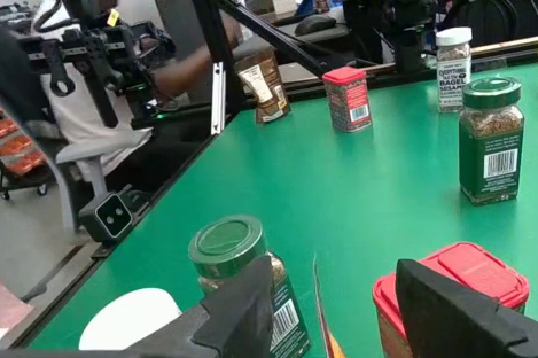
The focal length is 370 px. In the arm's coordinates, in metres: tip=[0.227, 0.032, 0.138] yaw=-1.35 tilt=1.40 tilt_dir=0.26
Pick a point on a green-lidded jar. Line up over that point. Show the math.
Green-lidded jar: pixel (492, 116)
Spot straight below the gripper: below the picture
Gap right in the picture ≈ 0.137 m
Gap up in the picture ≈ 0.217 m
Picture right, in the arm's axes = (cos(yaw), sin(yaw)) = (cos(-1.35), sin(-1.35)) = (0.219, -0.976)
Picture up, in the arm's axes = (-sin(yaw), cos(yaw)) = (0.976, 0.219)
Move = gap right × picture right + gap up × picture up = 0.137 × (0.219, -0.976) + 0.217 × (0.976, 0.219) = (0.242, -0.086) m
Goal = tip + move = (0.227, 0.032) + (0.242, -0.086) = (0.469, -0.054) m
Distance to move = √(0.242² + (-0.086)²) = 0.257 m
Lined up already (within 0.02 m)? 0.257 ≥ 0.02, so no
